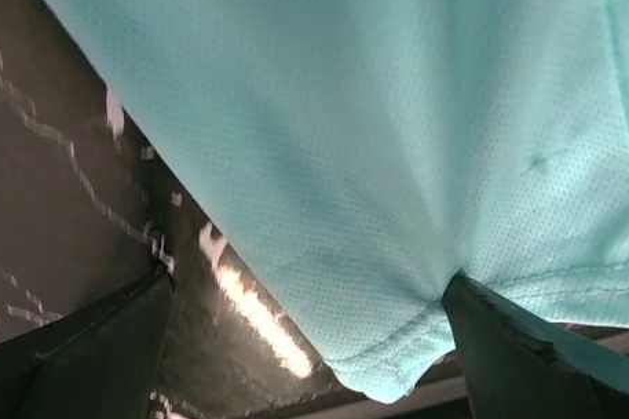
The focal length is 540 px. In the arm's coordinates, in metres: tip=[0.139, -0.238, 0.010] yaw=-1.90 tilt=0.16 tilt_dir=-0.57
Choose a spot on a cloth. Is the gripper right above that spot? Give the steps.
Cloth: pixel (408, 84)
Spot straight below the gripper: (306, 286)
Gap right in the image ≈ 0.021 m
Gap up in the image ≈ 0.061 m
Image right, in the arm's axes = (cos(yaw), sin(yaw)) = (cos(-1.90), sin(-1.90)) = (-0.323, -0.946)
Image up, in the arm's axes = (-sin(yaw), cos(yaw)) = (0.946, -0.323)
Move = gap right × image right + gap up × image up = 0.021 × (-0.323, -0.946) + 0.061 × (0.946, -0.323) = (0.051, -0.040) m
Target = tip + move = (0.139, -0.238) + (0.051, -0.040) = (0.190, -0.278) m
Length of the move = √(0.051² + (-0.040)²) = 0.065 m
Lined up (within 0.02 m)? 0.065 ≥ 0.02, so no
